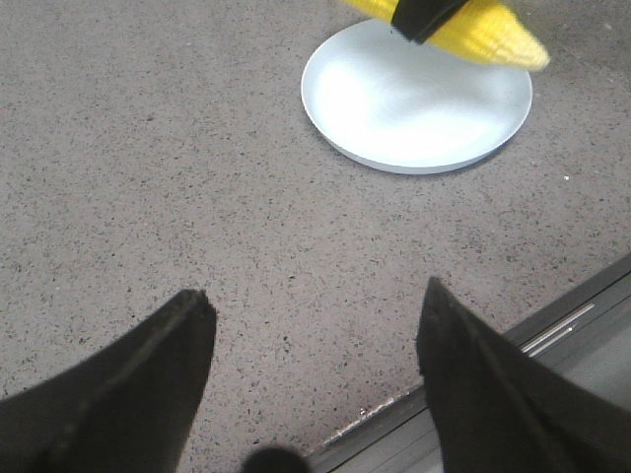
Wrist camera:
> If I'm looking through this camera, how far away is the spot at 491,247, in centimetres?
32.2 centimetres.
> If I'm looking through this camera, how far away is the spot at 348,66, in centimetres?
42.7 centimetres.
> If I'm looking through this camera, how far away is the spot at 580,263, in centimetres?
31.2 centimetres.
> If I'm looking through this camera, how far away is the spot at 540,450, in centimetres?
7.0 centimetres.
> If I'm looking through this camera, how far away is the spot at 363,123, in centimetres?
39.0 centimetres.
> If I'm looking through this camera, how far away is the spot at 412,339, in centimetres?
29.0 centimetres.
